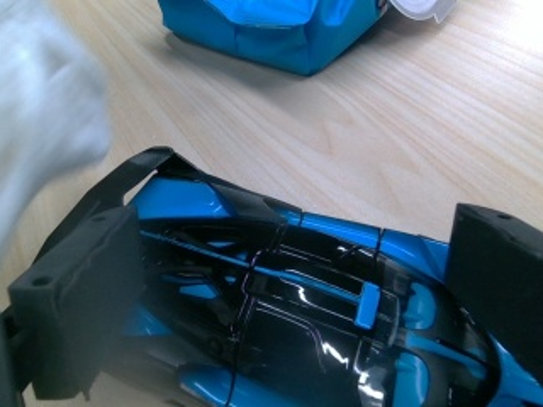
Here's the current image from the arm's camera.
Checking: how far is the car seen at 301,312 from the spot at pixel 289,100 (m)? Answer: Around 0.133 metres, point to point.
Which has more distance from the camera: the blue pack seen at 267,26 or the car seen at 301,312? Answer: Looks like the blue pack.
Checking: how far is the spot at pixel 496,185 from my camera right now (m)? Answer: Estimated at 0.148 metres.
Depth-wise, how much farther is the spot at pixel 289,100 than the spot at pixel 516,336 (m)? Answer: The spot at pixel 289,100 is farther by 0.121 metres.
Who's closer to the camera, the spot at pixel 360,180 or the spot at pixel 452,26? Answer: Pretty sure it's the spot at pixel 360,180.
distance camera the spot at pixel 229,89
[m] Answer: About 0.202 metres.
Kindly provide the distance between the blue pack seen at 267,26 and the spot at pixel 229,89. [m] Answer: approx 0.041 metres
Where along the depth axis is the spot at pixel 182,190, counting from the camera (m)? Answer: Approximately 0.119 metres.
